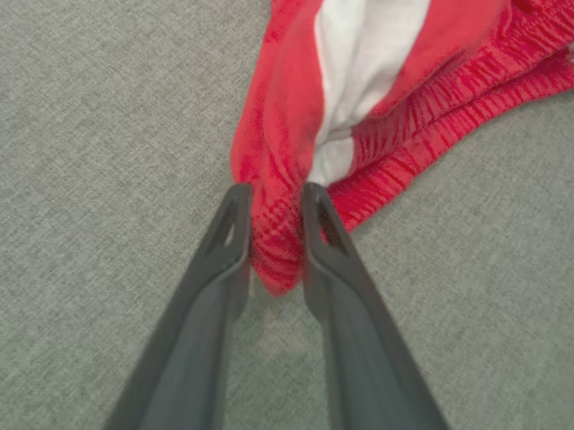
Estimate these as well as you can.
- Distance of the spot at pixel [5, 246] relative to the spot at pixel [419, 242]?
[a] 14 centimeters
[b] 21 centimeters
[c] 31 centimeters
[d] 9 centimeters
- a
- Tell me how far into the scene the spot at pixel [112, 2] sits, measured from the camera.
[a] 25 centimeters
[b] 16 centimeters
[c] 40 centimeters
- b
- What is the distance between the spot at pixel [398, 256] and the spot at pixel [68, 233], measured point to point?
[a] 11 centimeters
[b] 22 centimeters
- a
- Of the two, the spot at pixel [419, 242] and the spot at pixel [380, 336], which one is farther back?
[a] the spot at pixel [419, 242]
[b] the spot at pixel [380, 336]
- a
